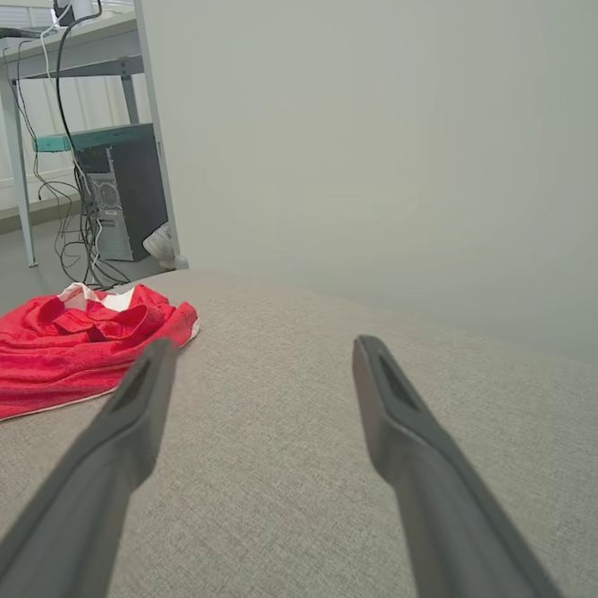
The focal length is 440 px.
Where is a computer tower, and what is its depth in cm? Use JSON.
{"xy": [117, 161], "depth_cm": 153.3}
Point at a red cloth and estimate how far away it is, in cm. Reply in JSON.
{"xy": [49, 357], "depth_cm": 34.5}
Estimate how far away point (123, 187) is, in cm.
157.3
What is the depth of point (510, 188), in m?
0.58
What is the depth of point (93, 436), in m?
0.08
